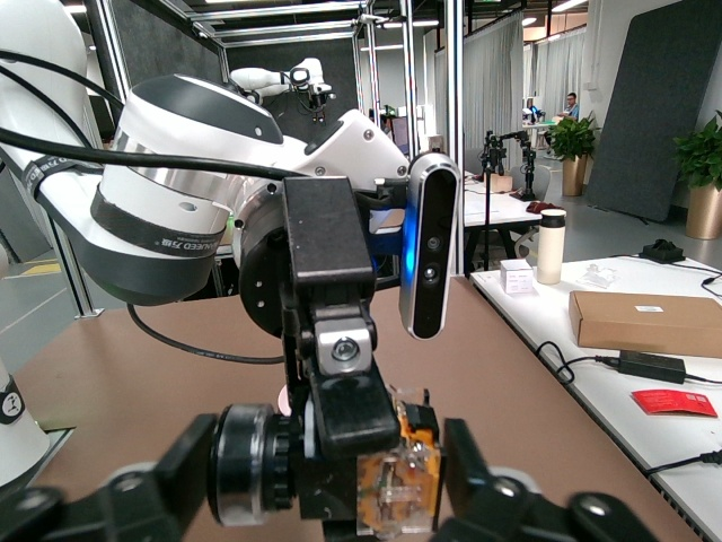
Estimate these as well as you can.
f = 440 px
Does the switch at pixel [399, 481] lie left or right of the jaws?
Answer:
Right
